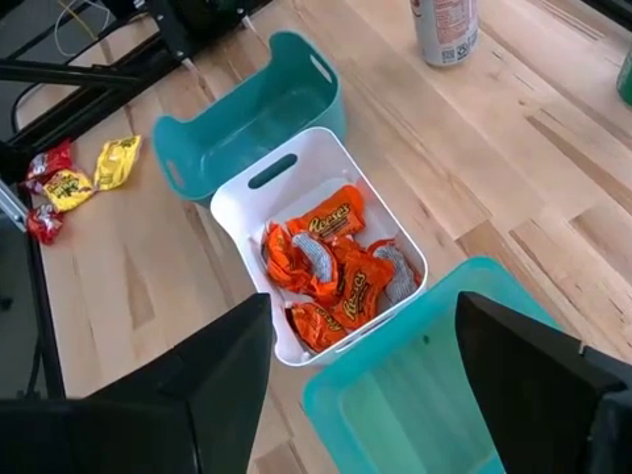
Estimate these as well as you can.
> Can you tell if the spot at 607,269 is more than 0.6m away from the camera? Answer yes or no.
No
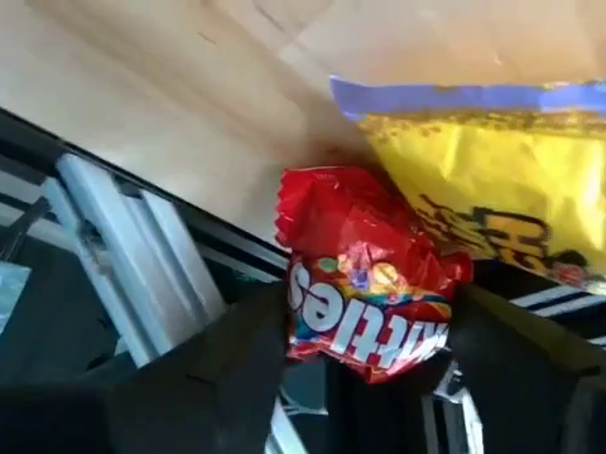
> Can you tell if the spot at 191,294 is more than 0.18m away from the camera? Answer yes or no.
No
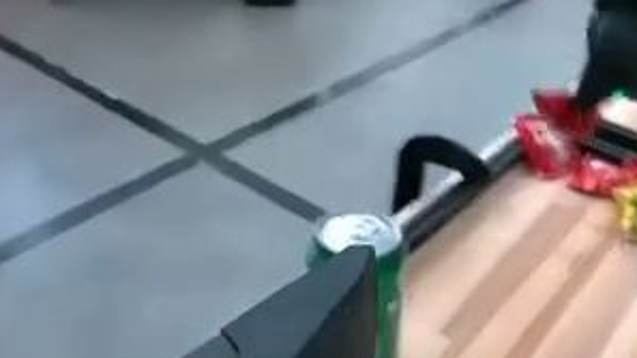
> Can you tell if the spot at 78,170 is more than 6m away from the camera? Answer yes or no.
No
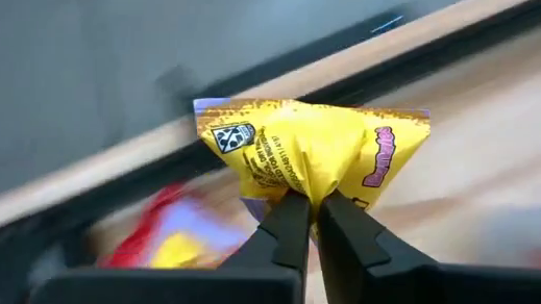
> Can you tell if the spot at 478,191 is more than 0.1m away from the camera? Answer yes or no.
Yes
